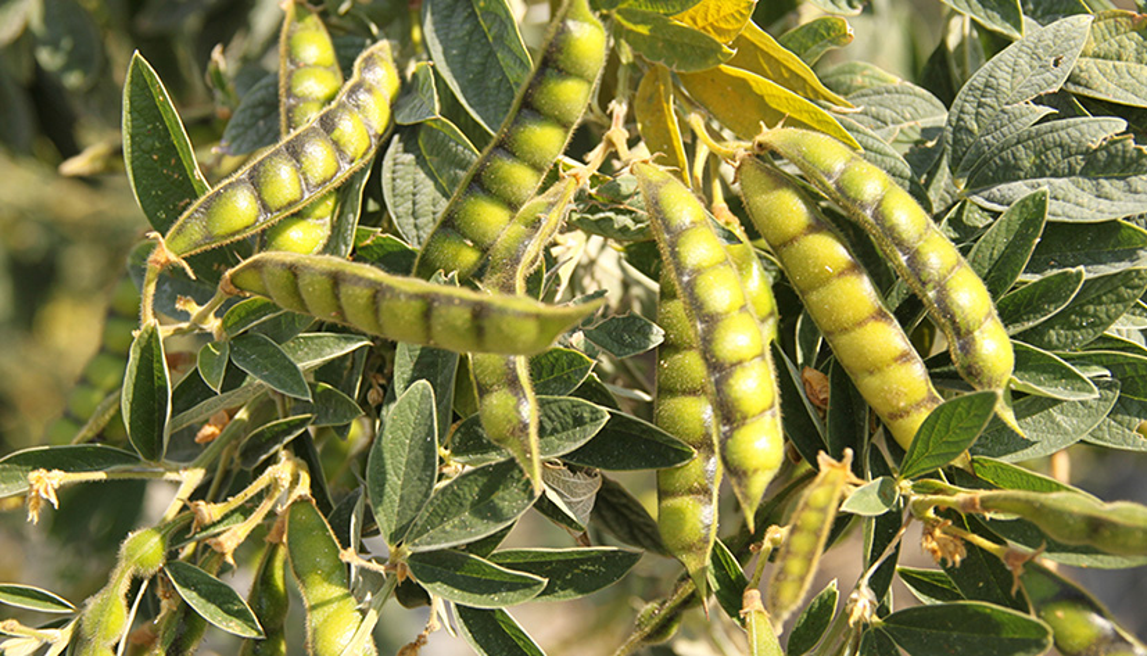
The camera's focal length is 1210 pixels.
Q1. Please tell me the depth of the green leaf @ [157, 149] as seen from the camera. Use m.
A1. Maybe 0.282 m.

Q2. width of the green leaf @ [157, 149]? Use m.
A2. That'd be about 0.016 m.

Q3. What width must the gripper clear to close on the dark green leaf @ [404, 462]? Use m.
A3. 0.014 m wide.

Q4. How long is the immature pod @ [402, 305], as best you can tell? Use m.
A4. Roughly 0.063 m at its longest.

